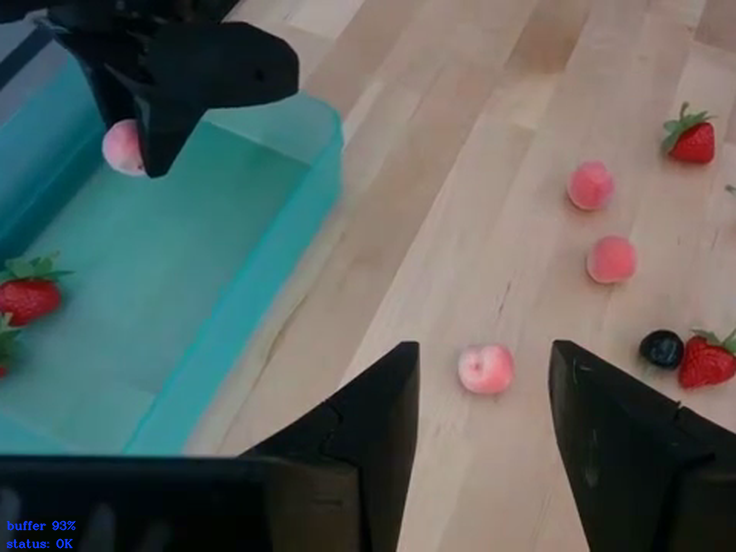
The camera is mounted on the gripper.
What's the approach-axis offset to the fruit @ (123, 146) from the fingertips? Approx. 20.1 cm
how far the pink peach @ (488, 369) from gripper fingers Approx. 18.8 cm
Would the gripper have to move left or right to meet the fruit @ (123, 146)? Left
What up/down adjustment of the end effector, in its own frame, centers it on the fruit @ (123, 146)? Up 3.2 cm
